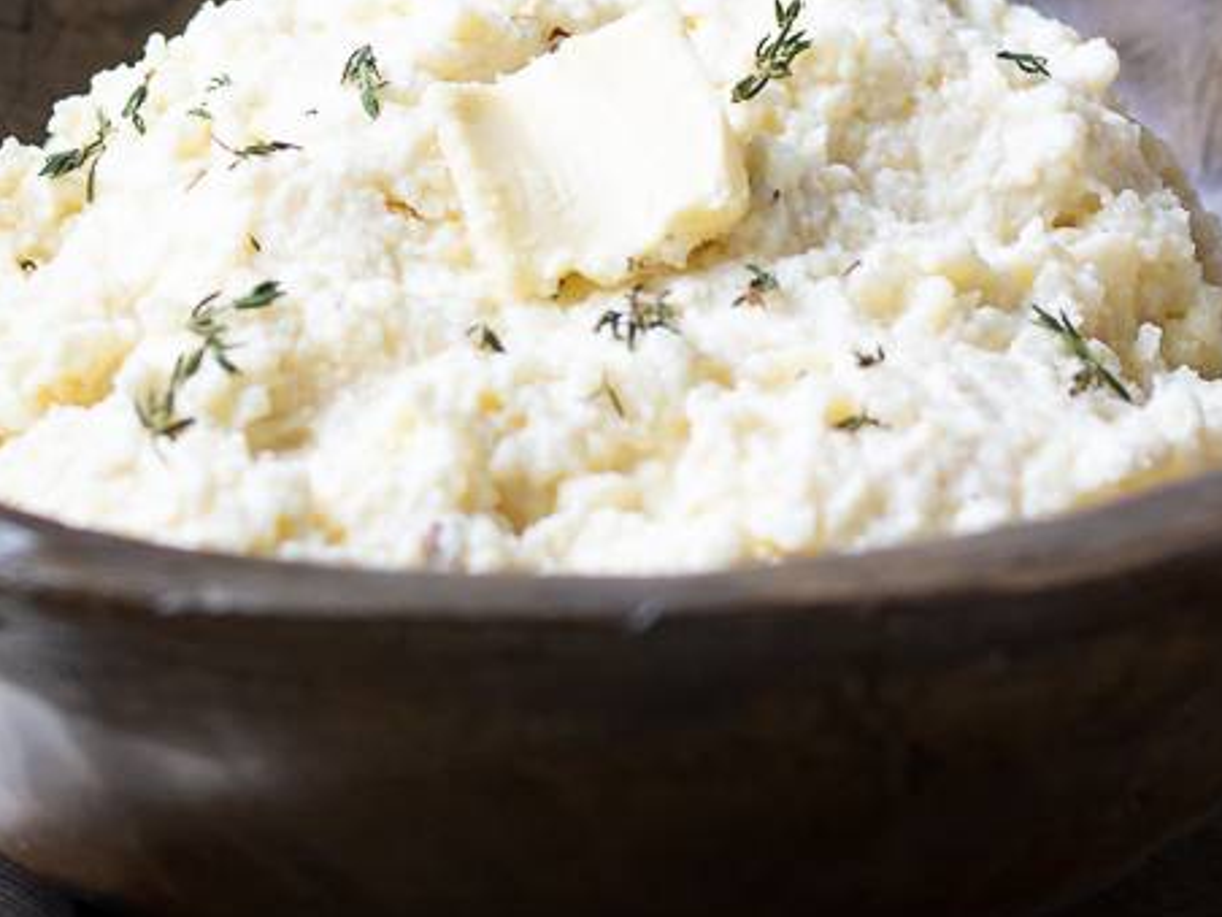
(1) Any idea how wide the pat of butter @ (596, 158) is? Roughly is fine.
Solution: 33 mm
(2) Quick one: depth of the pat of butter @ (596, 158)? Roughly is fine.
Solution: 623 mm
